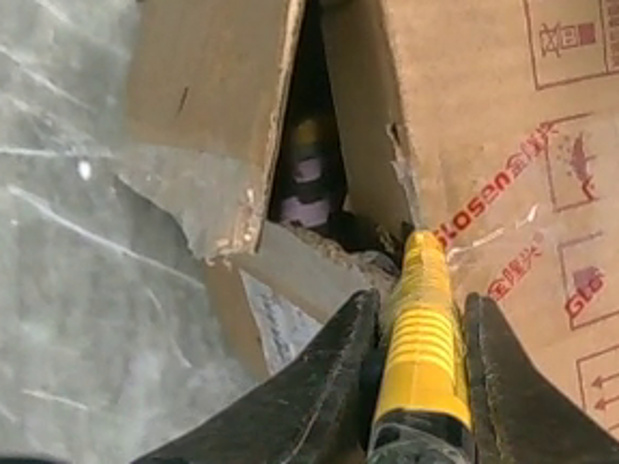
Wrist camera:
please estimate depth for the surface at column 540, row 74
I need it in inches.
7.4
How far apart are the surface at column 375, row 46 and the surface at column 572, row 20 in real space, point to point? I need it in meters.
0.048
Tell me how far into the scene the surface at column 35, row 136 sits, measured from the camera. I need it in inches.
16.1
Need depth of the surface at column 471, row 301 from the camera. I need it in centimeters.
13.7
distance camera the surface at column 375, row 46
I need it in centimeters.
18.3
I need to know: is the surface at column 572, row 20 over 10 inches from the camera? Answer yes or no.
no
